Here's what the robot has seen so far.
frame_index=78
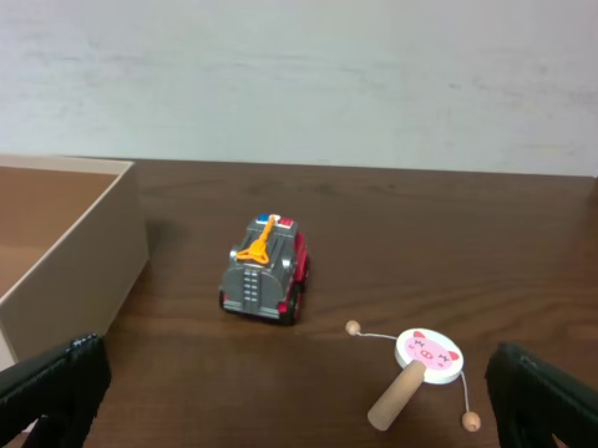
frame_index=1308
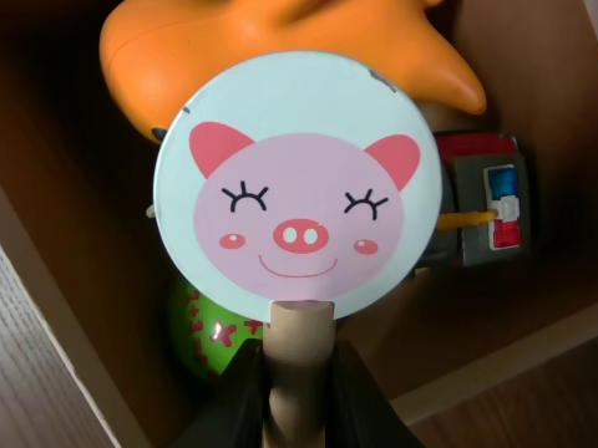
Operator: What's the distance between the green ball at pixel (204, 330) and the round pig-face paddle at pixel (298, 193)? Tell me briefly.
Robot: roughly 0.087 m
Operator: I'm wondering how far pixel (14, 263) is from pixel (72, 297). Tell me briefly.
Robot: It comes to 0.020 m.
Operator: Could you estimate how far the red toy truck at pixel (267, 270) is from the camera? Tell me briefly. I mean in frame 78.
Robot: It's roughly 0.292 m from the lens.
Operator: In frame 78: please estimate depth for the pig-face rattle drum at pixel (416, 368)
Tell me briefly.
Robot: It's 0.288 m away.
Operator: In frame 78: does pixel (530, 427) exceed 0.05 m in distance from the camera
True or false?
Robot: true
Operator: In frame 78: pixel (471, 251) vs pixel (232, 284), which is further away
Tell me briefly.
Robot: Pixel (471, 251), I'd say.
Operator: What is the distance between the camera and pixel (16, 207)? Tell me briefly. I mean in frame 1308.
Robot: Its depth is about 0.120 m.
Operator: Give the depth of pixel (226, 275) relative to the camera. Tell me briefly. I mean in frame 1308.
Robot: Around 0.086 m.
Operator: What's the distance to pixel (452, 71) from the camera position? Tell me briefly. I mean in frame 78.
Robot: Its depth is about 0.566 m.
